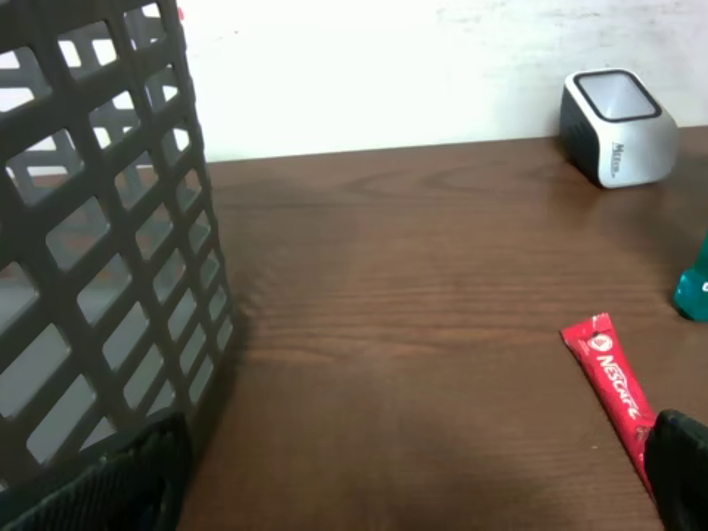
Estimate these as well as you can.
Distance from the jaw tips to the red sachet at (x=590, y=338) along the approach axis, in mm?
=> The fingertips would draw even with the red sachet at (x=590, y=338) after a forward move of 190mm.
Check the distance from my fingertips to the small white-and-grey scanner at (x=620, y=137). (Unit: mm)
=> The gap between the jaw tips and the small white-and-grey scanner at (x=620, y=137) is about 440mm.
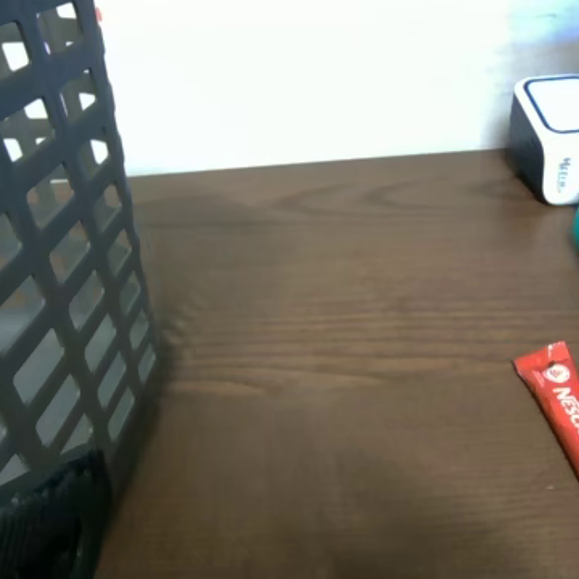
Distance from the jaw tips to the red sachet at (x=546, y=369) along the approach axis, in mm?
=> The fingertips would draw even with the red sachet at (x=546, y=369) after a forward move of 190mm.
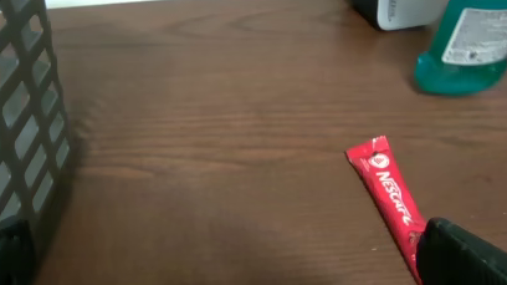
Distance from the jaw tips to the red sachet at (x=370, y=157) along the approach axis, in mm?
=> The fingertips would draw even with the red sachet at (x=370, y=157) after a forward move of 190mm.
